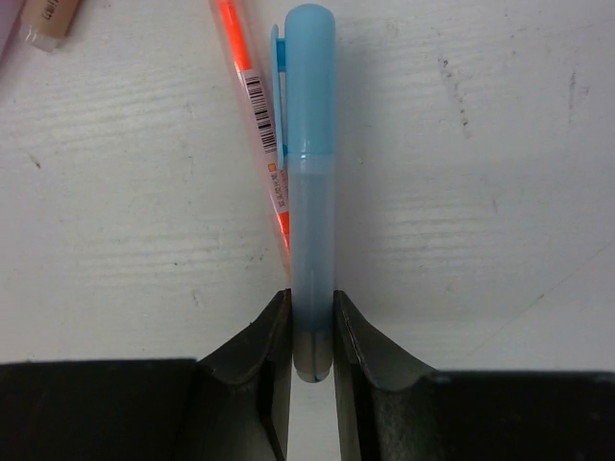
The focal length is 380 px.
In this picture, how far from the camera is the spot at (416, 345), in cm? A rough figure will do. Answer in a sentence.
The distance from the camera to the spot at (416, 345) is 16 centimetres.
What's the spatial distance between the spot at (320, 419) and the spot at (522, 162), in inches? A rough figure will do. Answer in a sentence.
Taking depth into account, the spot at (320, 419) and the spot at (522, 162) are 6 inches apart.
